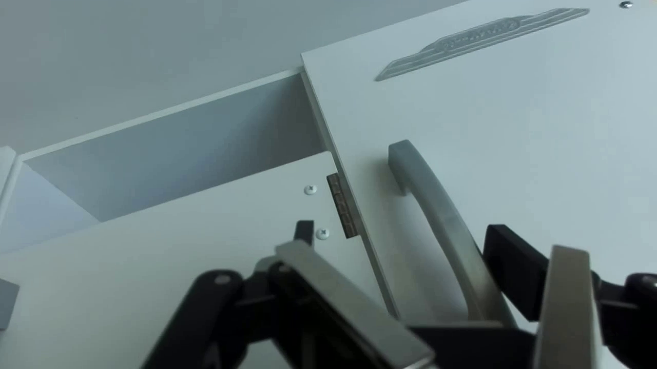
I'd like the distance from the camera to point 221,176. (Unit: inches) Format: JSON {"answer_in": 15.1}
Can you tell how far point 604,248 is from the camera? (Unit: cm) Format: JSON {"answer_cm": 17.5}
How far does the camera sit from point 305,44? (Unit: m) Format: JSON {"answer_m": 0.371}
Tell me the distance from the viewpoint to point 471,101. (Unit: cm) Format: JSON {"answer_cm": 24.3}
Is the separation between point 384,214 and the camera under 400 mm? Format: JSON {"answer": true}
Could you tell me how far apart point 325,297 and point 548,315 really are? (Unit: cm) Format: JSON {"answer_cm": 5.4}
